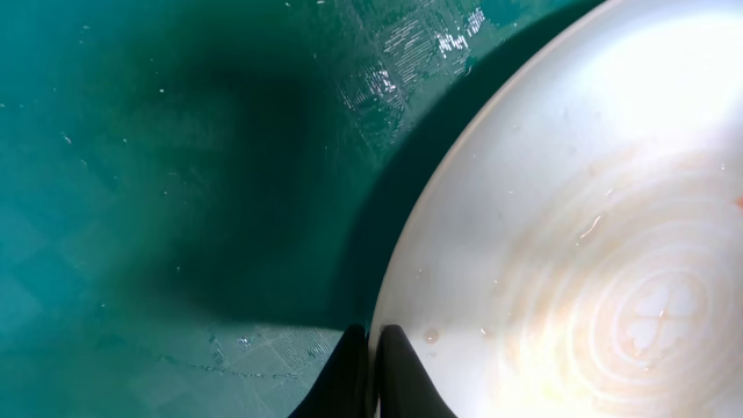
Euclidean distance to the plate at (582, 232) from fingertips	0.06 meters
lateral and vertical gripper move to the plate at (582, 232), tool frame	right 0.06 meters; up 0.02 meters
